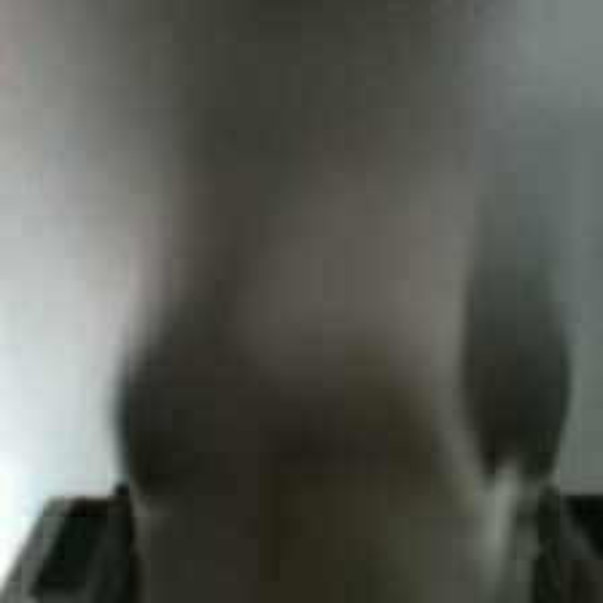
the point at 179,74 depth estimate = 69 millimeters
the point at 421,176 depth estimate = 73 millimeters
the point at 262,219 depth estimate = 74 millimeters
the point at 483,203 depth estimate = 74 millimeters
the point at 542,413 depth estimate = 84 millimeters
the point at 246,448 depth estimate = 85 millimeters
